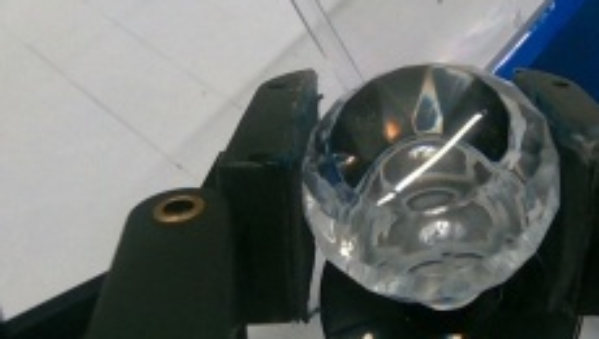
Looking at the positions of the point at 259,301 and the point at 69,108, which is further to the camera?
the point at 69,108

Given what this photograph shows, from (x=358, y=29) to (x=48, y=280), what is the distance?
13.8cm

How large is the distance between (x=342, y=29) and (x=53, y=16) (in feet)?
0.430

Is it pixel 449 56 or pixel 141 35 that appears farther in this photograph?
pixel 141 35

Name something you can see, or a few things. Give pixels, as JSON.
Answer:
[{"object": "stamp", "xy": [433, 194]}]

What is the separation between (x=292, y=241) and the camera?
0.085 m

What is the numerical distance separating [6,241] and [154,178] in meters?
0.053

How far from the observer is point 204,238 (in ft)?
0.244

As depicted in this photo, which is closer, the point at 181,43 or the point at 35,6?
the point at 181,43

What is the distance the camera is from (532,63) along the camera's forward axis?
0.566 ft

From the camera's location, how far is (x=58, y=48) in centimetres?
25.3

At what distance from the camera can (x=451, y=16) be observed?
21.0 centimetres

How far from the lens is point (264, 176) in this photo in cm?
8.1

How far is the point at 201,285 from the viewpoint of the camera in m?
0.066

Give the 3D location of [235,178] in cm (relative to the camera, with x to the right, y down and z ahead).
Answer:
(-0.9, 0.1, 8.2)

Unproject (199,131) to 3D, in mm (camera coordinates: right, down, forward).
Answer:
(-35, -14, 212)

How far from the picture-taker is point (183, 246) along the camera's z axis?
0.241 ft

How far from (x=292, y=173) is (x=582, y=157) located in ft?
0.137
